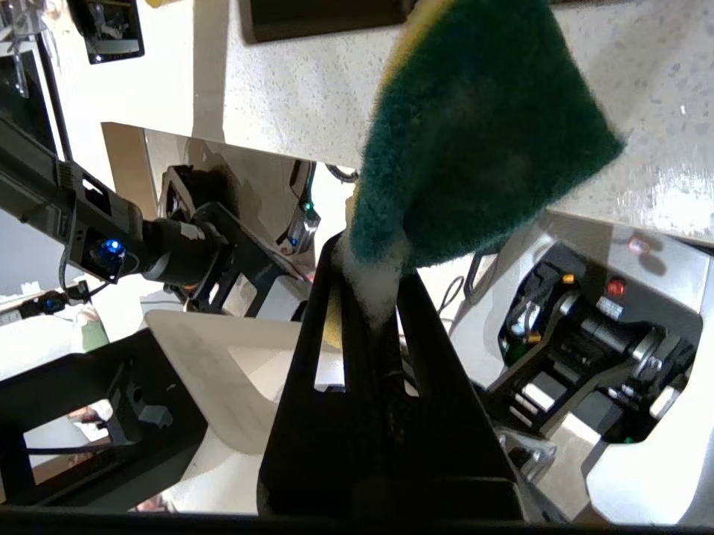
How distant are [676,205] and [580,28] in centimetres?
9.1

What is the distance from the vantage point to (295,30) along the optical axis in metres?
0.397

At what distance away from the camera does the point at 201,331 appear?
331mm

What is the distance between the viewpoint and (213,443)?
24.8cm

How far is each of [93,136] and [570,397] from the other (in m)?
1.190

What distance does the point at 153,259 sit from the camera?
0.572 m

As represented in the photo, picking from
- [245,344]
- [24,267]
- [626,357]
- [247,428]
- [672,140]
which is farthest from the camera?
[24,267]

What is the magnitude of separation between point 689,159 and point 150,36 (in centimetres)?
64.2

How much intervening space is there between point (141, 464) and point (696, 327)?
85.7cm

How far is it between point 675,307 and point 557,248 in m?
0.214

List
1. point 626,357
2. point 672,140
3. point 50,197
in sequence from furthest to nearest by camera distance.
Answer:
point 626,357, point 50,197, point 672,140

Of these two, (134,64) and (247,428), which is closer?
(247,428)

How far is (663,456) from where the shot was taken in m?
0.881

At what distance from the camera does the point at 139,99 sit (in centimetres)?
72.9

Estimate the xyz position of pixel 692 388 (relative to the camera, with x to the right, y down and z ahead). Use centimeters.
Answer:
(54.6, 19.8, 82.3)

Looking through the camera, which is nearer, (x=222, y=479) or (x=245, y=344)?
(x=222, y=479)

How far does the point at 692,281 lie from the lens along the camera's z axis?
0.775 m

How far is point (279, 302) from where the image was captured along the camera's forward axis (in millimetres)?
553

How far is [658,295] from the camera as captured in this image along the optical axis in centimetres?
82.2

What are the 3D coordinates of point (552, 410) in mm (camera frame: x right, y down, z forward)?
(335, 247, 853)

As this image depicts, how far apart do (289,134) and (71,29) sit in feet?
2.595

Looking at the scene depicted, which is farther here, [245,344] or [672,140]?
[245,344]

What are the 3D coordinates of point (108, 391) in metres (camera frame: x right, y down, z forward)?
(-0.158, 0.079, 0.290)
